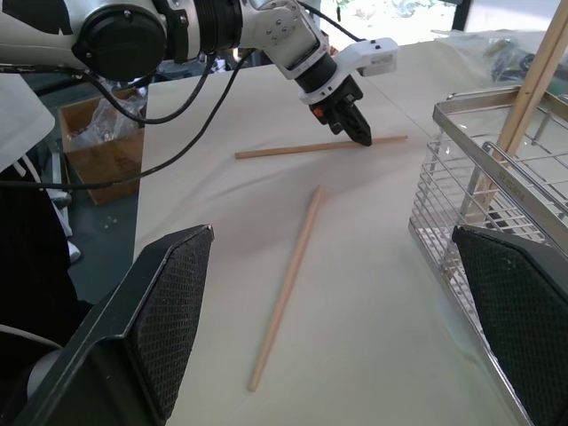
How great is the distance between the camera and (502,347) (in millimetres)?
77

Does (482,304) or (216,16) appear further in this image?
(216,16)

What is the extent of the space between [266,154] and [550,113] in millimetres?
310

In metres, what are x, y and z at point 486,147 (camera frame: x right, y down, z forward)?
(0.139, -0.044, 0.235)

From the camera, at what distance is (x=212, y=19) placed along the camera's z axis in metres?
0.313

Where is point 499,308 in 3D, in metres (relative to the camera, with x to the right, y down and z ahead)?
(0.050, 0.022, 0.079)

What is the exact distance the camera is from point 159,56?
287 mm

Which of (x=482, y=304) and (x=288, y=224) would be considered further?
(x=288, y=224)

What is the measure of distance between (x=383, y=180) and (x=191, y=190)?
9.09 inches

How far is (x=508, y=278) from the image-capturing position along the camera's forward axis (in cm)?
7.6

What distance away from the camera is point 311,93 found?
1.368ft

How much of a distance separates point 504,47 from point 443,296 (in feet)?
1.490

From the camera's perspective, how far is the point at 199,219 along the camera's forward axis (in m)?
0.389

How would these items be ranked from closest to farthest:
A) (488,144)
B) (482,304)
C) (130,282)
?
(130,282)
(482,304)
(488,144)

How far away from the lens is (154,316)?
0.209ft

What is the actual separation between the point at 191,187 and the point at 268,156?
0.110 m

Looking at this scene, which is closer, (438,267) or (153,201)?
(438,267)

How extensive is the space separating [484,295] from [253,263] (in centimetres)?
26.1

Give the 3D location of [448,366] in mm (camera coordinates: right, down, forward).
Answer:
(120, 110, 249)

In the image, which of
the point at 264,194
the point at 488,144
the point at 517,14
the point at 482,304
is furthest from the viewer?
the point at 517,14

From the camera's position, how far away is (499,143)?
274mm

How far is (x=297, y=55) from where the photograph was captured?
1.243ft

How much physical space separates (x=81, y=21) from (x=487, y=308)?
303 millimetres
